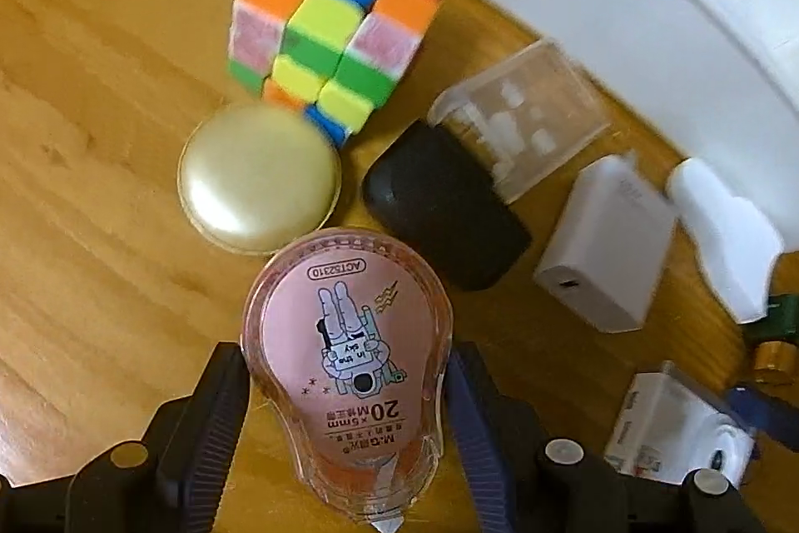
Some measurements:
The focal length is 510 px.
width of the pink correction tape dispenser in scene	43 millimetres
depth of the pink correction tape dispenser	107 millimetres
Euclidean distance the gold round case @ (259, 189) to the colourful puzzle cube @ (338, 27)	57 millimetres
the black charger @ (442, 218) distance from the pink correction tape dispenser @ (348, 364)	76 millimetres
